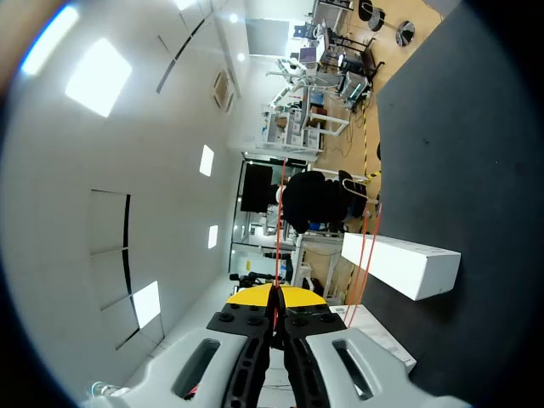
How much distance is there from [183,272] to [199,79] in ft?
11.690

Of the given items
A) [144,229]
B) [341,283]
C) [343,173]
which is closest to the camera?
[343,173]

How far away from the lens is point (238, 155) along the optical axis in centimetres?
577.3

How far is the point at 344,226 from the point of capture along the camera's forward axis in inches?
95.29

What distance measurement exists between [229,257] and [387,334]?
6.266 metres

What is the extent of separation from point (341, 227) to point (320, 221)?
109.0 centimetres

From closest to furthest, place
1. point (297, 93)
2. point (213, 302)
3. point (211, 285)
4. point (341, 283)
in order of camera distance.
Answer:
point (341, 283)
point (213, 302)
point (297, 93)
point (211, 285)

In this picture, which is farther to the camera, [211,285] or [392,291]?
[211,285]

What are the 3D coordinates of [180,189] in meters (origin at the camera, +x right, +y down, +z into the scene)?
(-1.607, -0.316, 2.681)

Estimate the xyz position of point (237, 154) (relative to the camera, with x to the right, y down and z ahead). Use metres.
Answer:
(-1.311, -1.795, 5.712)

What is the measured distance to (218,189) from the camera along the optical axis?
179.99 inches

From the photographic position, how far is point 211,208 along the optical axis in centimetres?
430.5

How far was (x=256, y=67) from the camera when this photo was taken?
4398 mm

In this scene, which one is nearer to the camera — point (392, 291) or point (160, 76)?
point (392, 291)

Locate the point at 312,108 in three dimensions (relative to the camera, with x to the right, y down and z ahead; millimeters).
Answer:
(952, -2670, 4214)

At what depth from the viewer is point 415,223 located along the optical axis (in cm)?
29.7

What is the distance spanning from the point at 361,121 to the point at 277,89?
11.252 feet

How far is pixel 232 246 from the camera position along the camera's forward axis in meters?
6.002

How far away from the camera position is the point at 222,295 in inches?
167.91

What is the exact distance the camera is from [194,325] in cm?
265.4

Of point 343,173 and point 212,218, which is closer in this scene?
point 343,173

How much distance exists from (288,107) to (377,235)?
2.721m

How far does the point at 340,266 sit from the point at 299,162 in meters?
4.381
